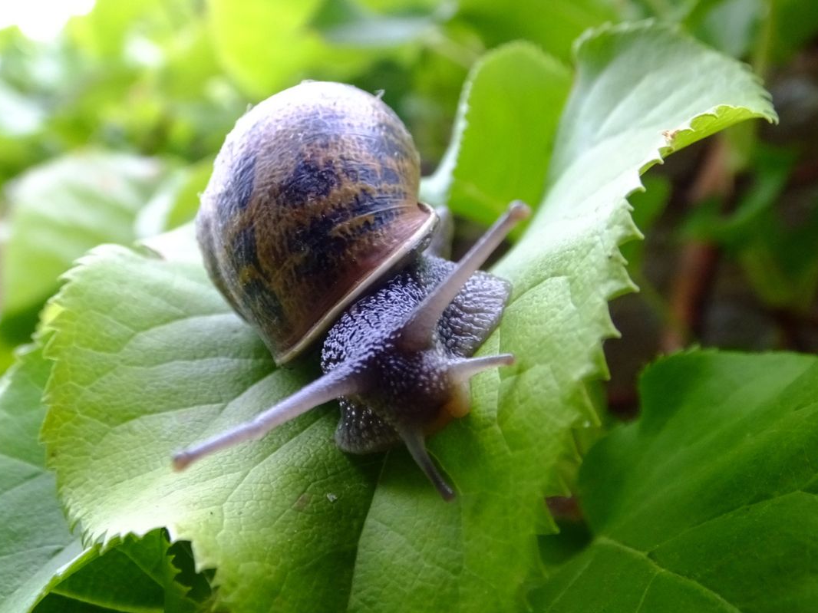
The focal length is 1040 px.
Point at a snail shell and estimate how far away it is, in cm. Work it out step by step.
Location: (309, 209)
Edge pixels: (259, 333), (362, 90)
Span in pixels = √((362 - 259)² + (333 - 90)²) = 264 px
Physical span ≈ 2.9 cm
Distance from the camera = focal length · physical span / span in pixels = 1040 · 2.9 / 264 = 11.4 cm
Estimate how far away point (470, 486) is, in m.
0.093
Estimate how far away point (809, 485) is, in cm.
9.1
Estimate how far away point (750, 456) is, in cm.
9.6
